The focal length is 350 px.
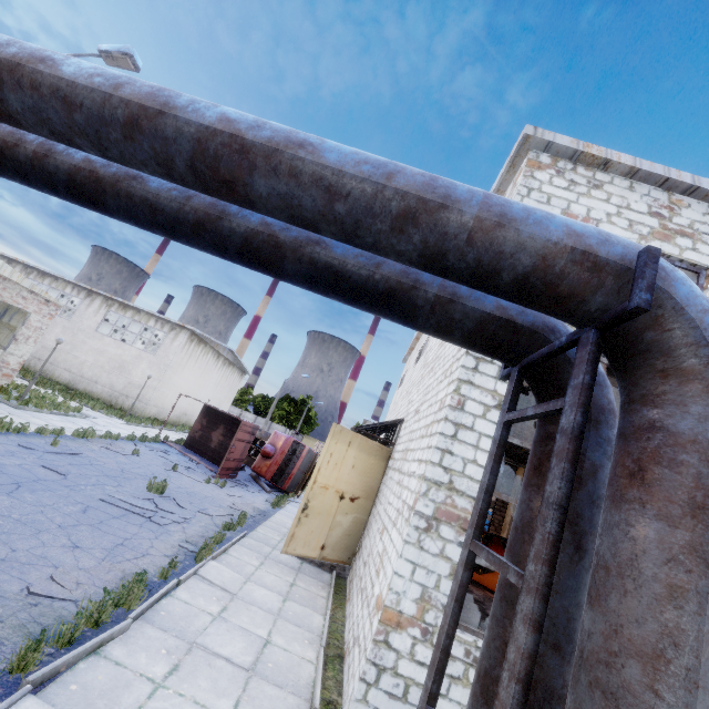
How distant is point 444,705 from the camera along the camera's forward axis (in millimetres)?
5035

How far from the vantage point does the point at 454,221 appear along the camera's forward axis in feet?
6.75

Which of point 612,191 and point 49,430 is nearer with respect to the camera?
point 612,191

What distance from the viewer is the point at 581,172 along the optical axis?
7605 millimetres

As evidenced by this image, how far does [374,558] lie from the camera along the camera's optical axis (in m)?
7.64

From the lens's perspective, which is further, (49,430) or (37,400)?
(37,400)

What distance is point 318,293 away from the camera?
133 inches

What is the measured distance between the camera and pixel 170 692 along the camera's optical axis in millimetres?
4516

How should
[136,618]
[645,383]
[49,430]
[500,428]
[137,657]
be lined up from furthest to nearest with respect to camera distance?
1. [49,430]
2. [136,618]
3. [137,657]
4. [500,428]
5. [645,383]

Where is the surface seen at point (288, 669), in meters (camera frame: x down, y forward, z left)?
(5.23, 5.88, 1.09)

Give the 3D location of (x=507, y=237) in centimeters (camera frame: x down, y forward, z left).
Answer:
(-67, 203, -88)

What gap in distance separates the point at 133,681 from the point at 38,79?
20.8ft

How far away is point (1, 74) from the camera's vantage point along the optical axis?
7.74 ft

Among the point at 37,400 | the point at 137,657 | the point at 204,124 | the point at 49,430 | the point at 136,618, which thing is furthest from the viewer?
the point at 37,400

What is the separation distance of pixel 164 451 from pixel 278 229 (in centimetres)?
1958

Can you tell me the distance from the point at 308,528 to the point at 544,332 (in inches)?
375

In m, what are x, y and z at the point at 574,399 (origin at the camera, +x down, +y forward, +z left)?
(0.26, 2.04, -1.26)

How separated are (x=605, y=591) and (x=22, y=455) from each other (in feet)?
46.3

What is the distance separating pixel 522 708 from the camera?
1.61 metres

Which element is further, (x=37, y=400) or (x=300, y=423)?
(x=300, y=423)

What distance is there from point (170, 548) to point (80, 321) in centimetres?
2844

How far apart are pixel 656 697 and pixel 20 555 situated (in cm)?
845

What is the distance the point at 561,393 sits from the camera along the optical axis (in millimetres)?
2895
